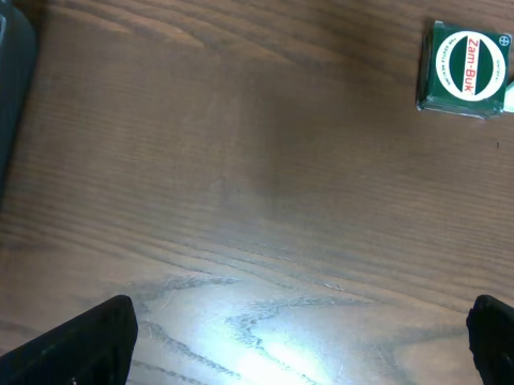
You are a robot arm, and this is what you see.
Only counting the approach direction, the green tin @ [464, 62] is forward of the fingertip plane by 21.2 centimetres.
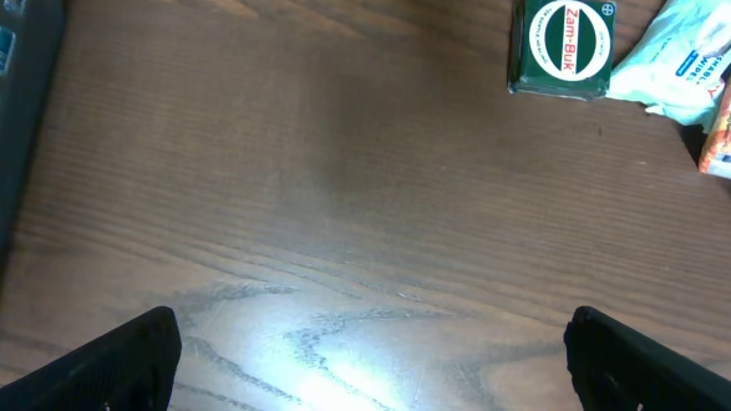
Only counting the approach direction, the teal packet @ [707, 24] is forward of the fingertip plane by 21.4 centimetres.
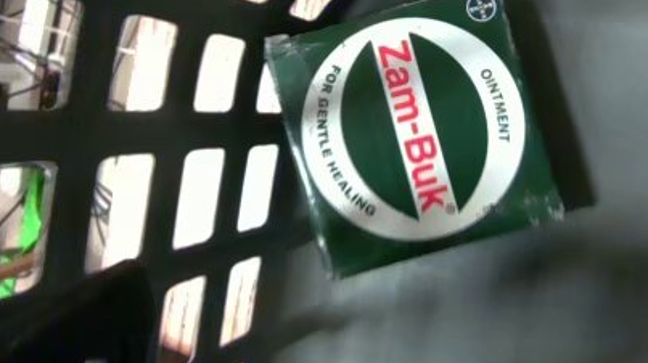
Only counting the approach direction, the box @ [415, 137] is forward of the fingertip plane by 4.2 centimetres.
